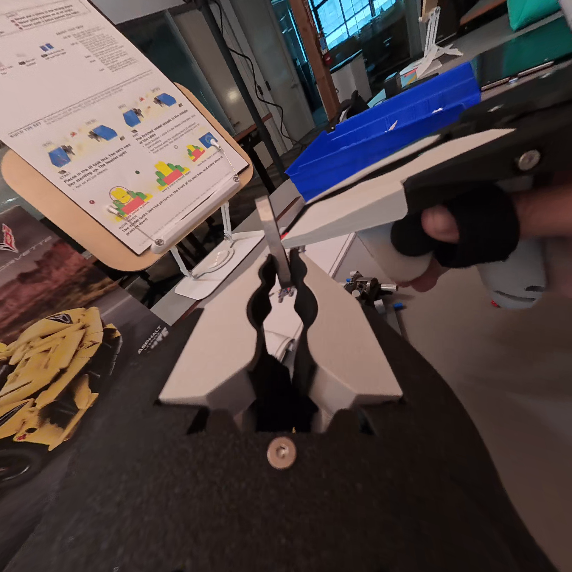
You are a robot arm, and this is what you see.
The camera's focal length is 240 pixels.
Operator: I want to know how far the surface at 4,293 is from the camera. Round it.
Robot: Depth: 26 cm.
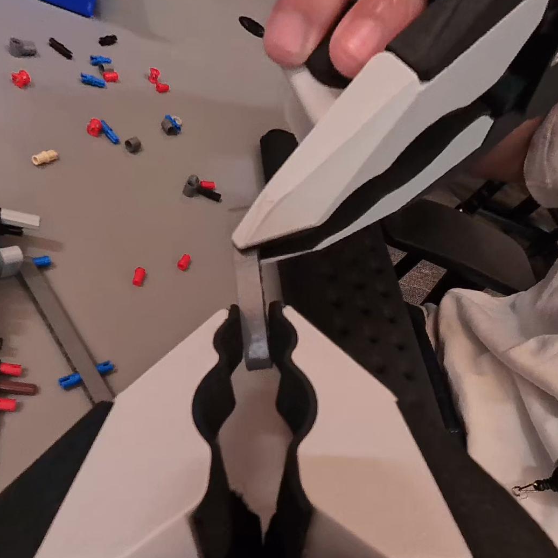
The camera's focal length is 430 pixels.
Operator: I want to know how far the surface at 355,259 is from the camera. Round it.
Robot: Depth: 32 cm.
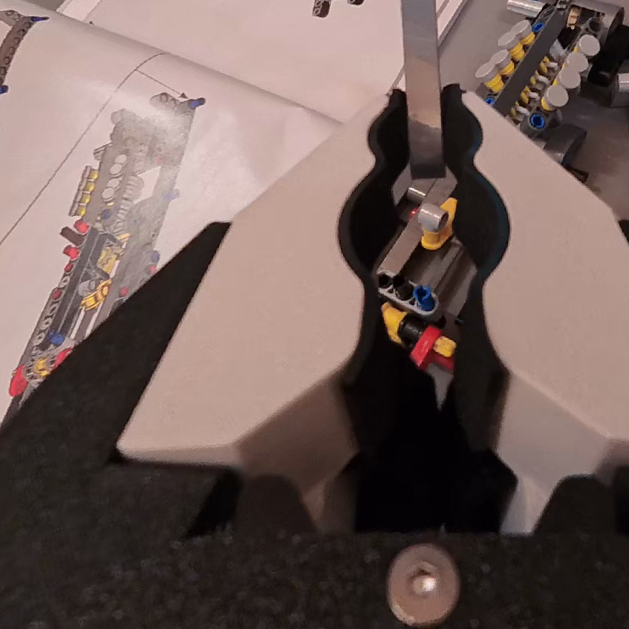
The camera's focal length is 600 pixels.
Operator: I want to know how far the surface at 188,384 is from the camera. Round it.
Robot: Depth: 8 cm.
